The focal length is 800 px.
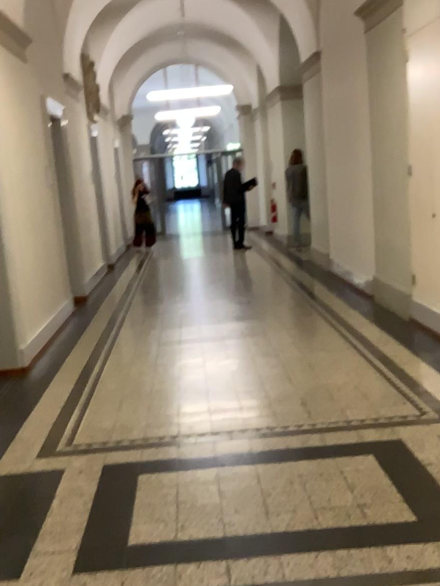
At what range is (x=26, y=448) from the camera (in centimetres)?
456

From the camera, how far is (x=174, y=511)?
355cm

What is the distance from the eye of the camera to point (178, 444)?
4.46 m

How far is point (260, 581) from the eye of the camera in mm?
2870

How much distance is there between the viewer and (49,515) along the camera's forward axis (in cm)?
362

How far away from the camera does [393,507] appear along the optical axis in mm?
3423

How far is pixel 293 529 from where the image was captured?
10.8ft
